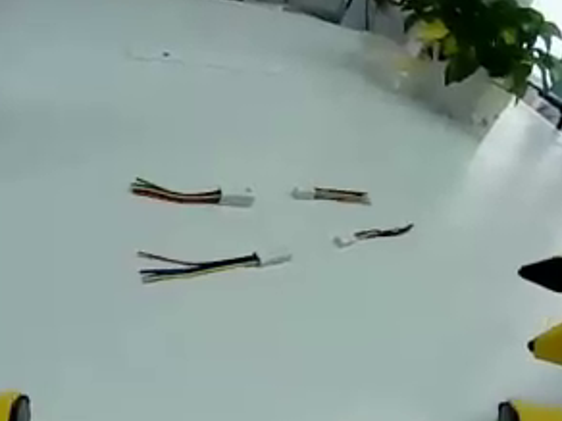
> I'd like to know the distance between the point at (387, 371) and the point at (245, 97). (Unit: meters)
Approximately 0.36 meters
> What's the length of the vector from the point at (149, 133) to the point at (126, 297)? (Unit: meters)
Approximately 0.18 meters
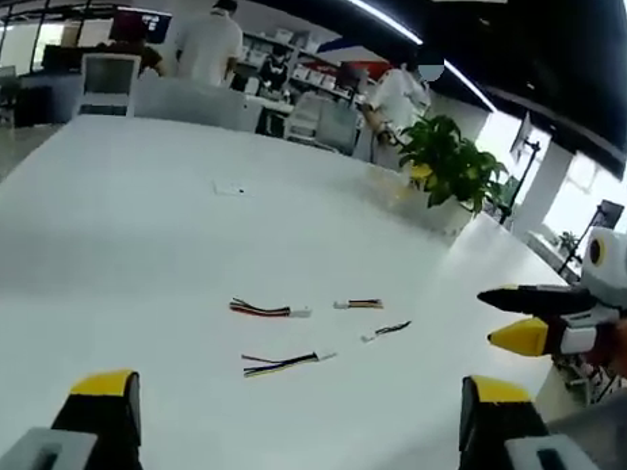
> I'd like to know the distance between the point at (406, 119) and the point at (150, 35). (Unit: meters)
Approximately 2.83 meters
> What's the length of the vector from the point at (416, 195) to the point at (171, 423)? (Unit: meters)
Approximately 0.79 meters
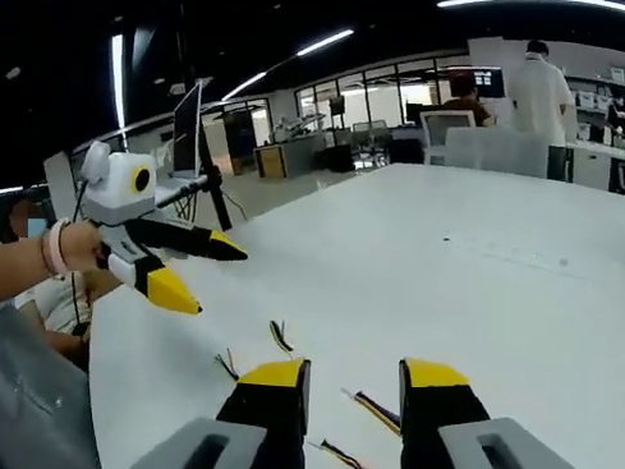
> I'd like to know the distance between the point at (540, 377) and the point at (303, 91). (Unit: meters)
Approximately 6.69 meters
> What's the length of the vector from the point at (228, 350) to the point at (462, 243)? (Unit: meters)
Approximately 0.38 meters
